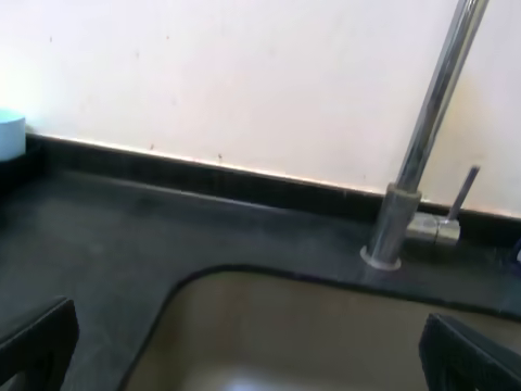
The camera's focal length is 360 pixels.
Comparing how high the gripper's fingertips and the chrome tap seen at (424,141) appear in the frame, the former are lower.
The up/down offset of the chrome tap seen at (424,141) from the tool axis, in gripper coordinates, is 1.9in down.
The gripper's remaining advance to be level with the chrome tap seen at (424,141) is 11.4in.
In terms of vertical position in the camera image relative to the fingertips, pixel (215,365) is further down.
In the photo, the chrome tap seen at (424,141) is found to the right of the gripper.
